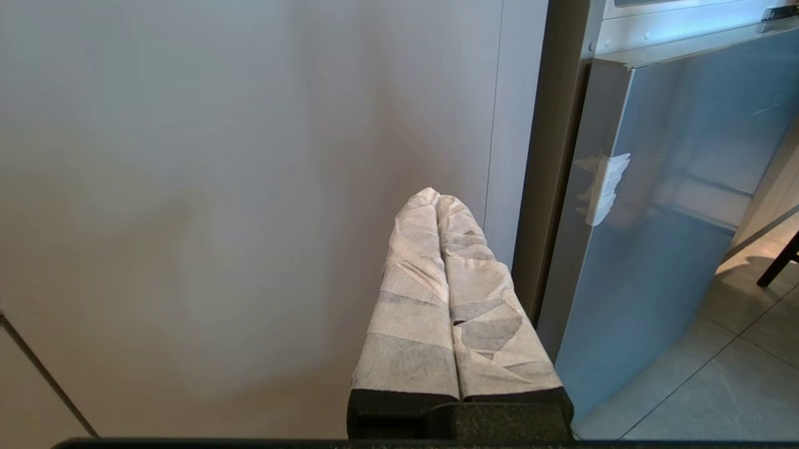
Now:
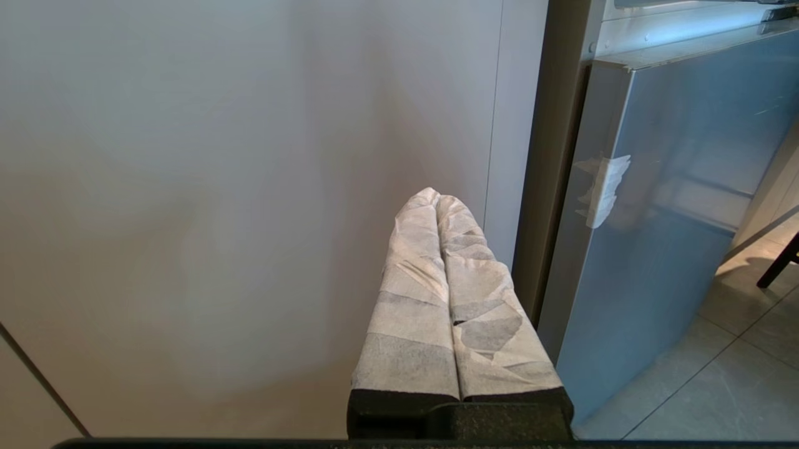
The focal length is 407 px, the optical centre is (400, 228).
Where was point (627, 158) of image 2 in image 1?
[626, 156]
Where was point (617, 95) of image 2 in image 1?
[617, 94]
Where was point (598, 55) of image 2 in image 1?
[598, 53]
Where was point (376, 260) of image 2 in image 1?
[376, 259]
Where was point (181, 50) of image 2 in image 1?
[181, 50]
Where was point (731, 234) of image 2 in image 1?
[732, 233]
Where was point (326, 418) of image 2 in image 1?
[325, 418]
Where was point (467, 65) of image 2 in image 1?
[467, 64]
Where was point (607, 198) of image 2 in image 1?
[607, 196]
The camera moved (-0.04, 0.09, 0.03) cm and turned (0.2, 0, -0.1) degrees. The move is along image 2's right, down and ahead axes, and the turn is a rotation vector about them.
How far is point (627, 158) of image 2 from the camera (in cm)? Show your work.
Match in image 1: (626, 156)
Lens distortion: small
Corrected for the turn = (626, 156) rotated by (-0.2, 0, 0.1) degrees = (626, 158)
Shift in x = 626 - 627 = -1 px, too small to triangulate
Depth by eye ≈ 48.4 cm
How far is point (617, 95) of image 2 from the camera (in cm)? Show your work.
Match in image 1: (617, 94)
Lens distortion: small
Corrected for the turn = (617, 94) rotated by (-0.2, 0, 0.1) degrees = (617, 96)
Shift in y = 96 - 95 = 1 px, too small to triangulate
Depth by eye ≈ 43.9 cm
